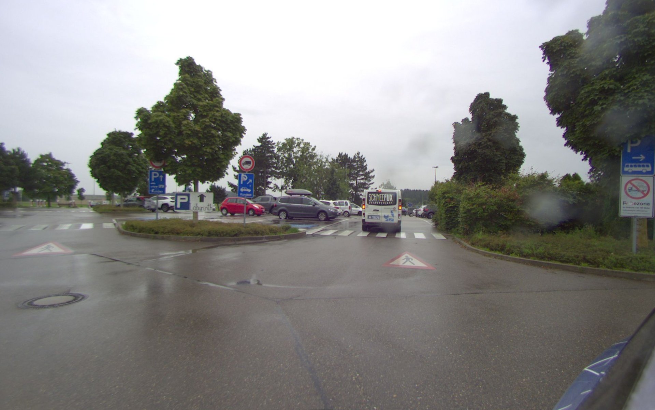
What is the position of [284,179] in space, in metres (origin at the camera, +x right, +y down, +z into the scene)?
(-8.14, -4.33, 71.54)

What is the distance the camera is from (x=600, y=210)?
12623 mm

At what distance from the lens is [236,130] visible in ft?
43.4

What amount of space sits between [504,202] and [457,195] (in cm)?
428

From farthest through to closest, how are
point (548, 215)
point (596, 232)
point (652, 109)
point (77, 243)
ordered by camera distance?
point (548, 215)
point (596, 232)
point (77, 243)
point (652, 109)

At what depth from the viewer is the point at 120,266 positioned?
23.3 ft

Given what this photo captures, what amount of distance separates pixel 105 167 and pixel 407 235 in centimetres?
2650

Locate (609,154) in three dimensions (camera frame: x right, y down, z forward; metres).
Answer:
(6.56, -1.01, 7.76)

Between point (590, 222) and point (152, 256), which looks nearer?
point (152, 256)

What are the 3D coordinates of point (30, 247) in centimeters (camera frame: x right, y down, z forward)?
(-789, 121, 914)

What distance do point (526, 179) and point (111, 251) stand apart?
44.1ft

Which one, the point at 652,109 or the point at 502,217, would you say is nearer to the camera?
the point at 652,109

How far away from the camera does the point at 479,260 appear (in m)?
8.10

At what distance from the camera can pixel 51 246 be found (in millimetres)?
9600

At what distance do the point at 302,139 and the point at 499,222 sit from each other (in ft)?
189

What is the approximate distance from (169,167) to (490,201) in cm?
1149

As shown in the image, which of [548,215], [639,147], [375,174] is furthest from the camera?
[375,174]

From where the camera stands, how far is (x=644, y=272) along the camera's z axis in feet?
21.5

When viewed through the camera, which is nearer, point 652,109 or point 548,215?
point 652,109

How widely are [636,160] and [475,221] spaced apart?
517 cm

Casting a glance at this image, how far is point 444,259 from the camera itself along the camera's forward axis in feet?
27.2

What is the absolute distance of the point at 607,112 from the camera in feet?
24.7

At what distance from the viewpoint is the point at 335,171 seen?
5733cm
